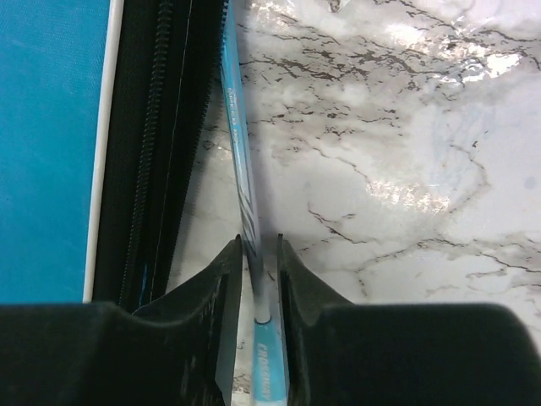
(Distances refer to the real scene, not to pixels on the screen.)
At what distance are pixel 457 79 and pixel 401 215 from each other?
54 millimetres

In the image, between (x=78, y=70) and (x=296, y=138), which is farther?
(x=296, y=138)

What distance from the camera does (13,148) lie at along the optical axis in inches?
3.82

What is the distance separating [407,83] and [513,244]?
0.081 metres

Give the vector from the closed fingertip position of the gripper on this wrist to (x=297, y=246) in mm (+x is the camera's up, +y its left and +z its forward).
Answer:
(1, -17, 1)

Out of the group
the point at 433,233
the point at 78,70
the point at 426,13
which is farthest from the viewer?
the point at 433,233

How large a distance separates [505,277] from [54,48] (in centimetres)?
18.2

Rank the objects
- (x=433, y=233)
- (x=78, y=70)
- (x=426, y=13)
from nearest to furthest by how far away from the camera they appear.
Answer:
(x=78, y=70) → (x=426, y=13) → (x=433, y=233)

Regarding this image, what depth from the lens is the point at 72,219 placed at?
0.102m

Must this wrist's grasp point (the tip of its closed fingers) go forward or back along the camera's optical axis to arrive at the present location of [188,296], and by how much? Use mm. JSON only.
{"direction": "back", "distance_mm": 63}

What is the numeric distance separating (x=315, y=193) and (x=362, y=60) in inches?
2.09

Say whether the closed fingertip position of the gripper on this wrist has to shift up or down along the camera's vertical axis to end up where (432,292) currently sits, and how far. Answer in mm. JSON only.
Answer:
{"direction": "down", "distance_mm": 20}

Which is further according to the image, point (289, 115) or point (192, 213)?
point (192, 213)

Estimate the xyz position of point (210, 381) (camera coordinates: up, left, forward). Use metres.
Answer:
(-0.045, 0.016, 0.084)

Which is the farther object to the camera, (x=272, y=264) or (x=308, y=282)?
(x=272, y=264)

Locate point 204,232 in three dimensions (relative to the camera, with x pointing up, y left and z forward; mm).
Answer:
(-13, 32, 154)

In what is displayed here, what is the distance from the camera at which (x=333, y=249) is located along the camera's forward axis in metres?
0.149

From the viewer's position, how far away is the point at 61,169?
0.096 meters

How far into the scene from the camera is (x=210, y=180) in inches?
5.65

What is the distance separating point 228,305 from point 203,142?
0.216ft

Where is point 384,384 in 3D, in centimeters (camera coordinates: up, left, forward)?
(-1.6, -1.0, 2.9)

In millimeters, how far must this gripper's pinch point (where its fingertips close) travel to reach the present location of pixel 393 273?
62

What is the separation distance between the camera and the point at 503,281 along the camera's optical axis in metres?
0.143

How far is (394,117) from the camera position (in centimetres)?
12.3

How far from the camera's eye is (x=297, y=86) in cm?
12.3

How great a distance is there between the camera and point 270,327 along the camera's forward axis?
0.169 meters
